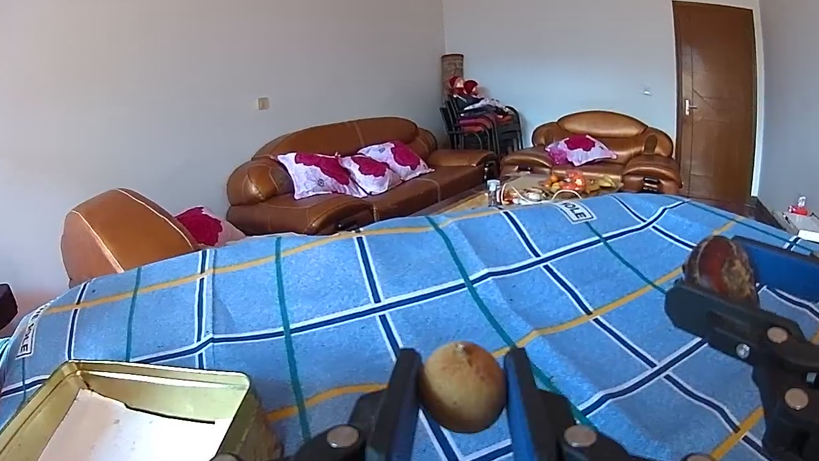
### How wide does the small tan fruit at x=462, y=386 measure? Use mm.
23 millimeters

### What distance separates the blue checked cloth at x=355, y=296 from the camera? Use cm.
31.4 centimeters

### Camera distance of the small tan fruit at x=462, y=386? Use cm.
10.0 centimeters

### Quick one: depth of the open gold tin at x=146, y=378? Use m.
0.193 meters

